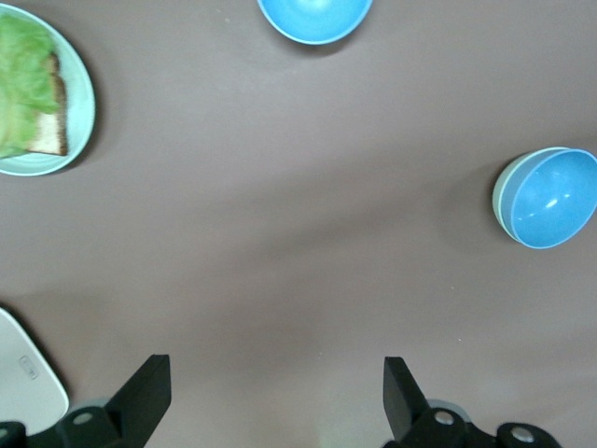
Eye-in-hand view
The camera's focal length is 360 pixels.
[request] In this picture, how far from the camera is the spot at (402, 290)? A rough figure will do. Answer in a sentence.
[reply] In this image, the depth of the spot at (402, 290) is roughly 564 mm.
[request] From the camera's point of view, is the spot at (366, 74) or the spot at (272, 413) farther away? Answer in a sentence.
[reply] In terms of distance to the camera, between the spot at (272, 413) and the spot at (366, 74) the larger belongs to the spot at (272, 413).
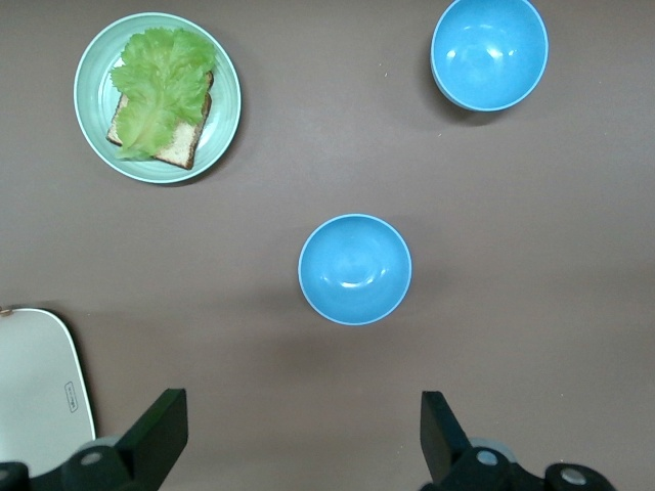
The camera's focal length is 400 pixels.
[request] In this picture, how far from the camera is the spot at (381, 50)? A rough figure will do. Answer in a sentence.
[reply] In this image, the depth of the spot at (381, 50) is roughly 494 mm.
